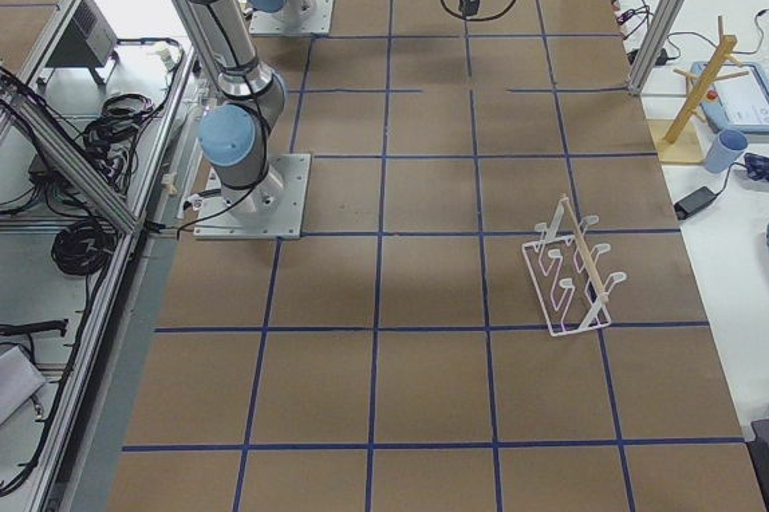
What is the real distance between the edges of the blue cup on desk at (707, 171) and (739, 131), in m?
0.12
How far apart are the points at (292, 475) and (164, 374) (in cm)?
34.7
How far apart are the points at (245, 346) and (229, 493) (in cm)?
28.2
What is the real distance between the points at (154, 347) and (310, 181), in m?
0.52
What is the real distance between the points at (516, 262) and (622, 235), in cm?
26.7
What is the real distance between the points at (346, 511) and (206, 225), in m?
0.71
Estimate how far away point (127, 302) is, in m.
1.96
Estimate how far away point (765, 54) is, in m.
1.60
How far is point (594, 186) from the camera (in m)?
1.25
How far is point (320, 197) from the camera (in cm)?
123.6
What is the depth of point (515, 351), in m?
1.03
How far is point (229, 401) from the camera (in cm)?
98.9
